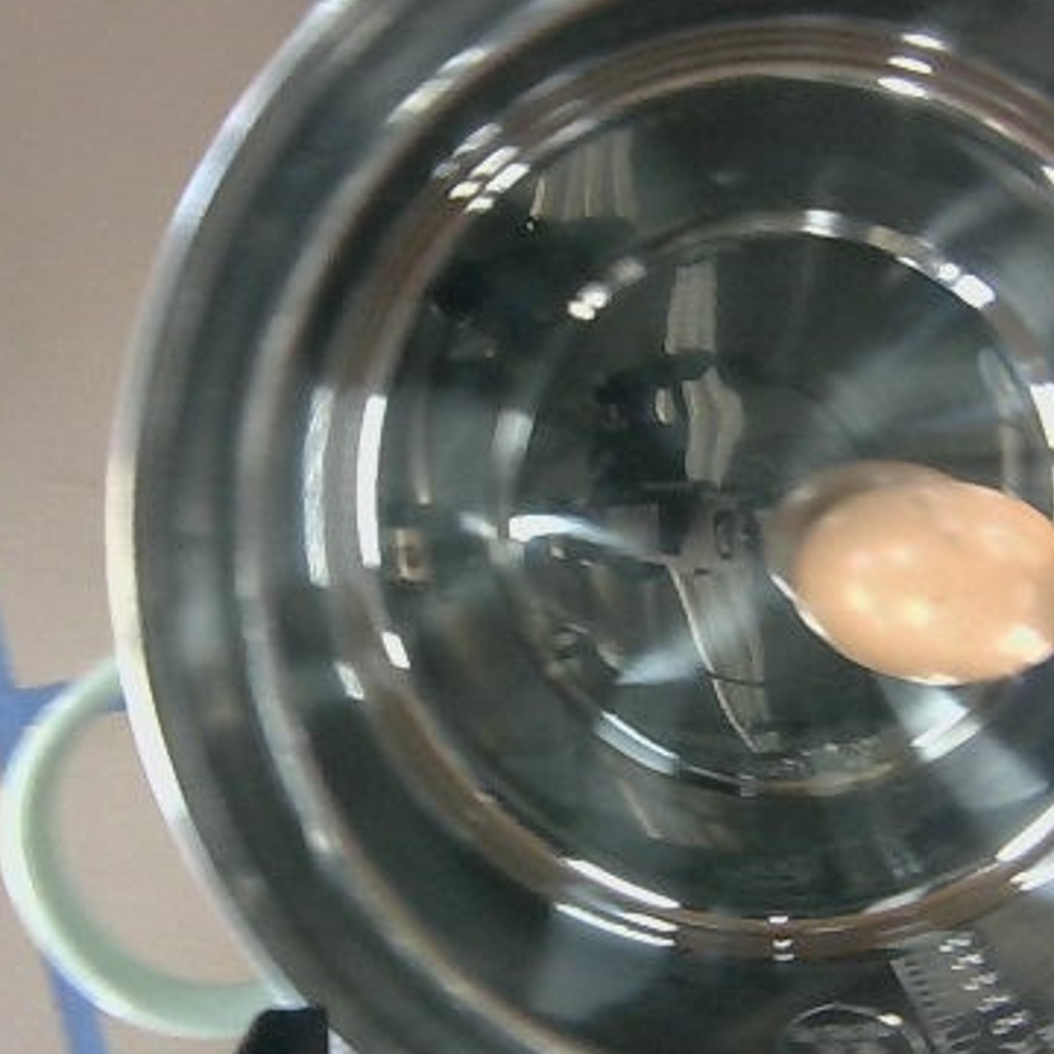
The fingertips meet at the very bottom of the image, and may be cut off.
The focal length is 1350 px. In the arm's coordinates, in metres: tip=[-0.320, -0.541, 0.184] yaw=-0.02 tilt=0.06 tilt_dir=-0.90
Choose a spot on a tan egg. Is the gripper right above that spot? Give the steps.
Tan egg: at (932, 575)
Going straight down, the gripper lands at: (662, 702)
Error right in the image ≈ 0.051 m
Error up in the image ≈ 0.036 m
Image right, in the arm's axes = (cos(yaw), sin(yaw)) = (cos(-0.02), sin(-0.02)) = (1.000, -0.020)
Image up, in the arm's axes = (-sin(yaw), cos(yaw)) = (0.020, 1.000)
Move = error right × image right + error up × image up = 0.051 × (1.000, -0.020) + 0.036 × (0.020, 1.000) = (0.052, 0.035) m
New position = tip + move = (-0.320, -0.541) + (0.052, 0.035) = (-0.268, -0.506) m
Distance to move = √(0.052² + 0.035²) = 0.063 m
Lined up (within 0.02 m)? 0.063 ≥ 0.02, so no
